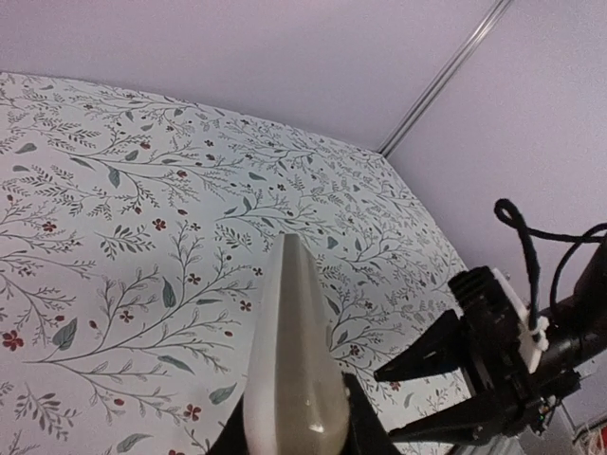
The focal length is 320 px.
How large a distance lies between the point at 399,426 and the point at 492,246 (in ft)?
1.988

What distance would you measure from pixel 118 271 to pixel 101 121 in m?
0.262

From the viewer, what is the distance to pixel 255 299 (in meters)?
0.353

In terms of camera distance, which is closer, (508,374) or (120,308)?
(508,374)

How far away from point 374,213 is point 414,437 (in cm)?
51.2

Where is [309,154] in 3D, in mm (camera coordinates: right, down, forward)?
(19, -150, 689)

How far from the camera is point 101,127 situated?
39.6cm

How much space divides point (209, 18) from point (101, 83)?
0.225 metres

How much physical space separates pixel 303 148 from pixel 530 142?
0.584 metres

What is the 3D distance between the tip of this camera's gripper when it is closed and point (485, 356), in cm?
11.6

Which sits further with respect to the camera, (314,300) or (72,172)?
(72,172)

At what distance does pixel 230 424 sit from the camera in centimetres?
6.5

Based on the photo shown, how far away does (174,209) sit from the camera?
0.378 m

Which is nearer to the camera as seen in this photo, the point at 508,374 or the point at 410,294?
the point at 508,374

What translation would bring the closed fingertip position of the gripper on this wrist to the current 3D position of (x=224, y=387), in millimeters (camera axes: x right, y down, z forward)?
(-70, 97, 169)

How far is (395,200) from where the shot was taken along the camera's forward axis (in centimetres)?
77.2

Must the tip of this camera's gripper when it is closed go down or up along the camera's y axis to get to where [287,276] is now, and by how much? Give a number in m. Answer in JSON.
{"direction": "up", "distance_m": 0.035}

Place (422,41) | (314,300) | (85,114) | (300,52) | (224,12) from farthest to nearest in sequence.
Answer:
(422,41), (300,52), (224,12), (85,114), (314,300)

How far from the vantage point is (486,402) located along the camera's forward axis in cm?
15.8

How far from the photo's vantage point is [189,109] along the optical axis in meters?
0.556

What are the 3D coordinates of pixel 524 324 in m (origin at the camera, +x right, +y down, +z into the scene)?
(0.119, 0.054, 0.138)

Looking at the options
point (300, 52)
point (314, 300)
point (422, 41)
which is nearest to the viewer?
point (314, 300)

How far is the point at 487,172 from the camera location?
0.764 metres

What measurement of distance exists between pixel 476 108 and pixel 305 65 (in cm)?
50.3

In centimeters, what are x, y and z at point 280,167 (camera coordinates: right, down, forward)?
(-3.8, -10.2, 58.1)

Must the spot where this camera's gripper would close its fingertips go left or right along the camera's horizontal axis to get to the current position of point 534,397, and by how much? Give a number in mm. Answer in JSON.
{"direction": "right", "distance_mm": 143}

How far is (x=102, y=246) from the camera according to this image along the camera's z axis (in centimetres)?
28.8
